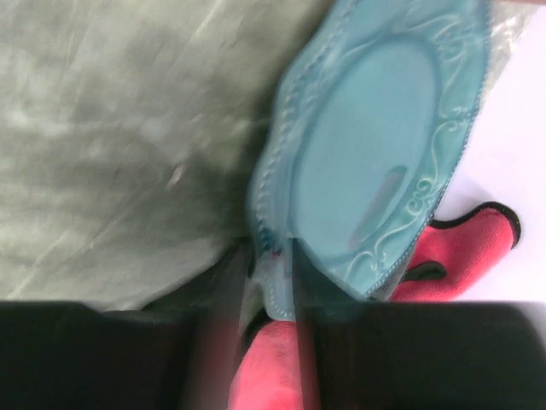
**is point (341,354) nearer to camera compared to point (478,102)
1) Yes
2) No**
1

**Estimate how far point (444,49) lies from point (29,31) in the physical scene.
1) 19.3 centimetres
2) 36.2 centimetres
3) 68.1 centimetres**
1

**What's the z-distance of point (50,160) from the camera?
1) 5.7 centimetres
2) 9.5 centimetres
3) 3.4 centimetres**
2

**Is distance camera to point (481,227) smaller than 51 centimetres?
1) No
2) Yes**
2

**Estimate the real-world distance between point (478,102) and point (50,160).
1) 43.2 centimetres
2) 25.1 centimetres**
2

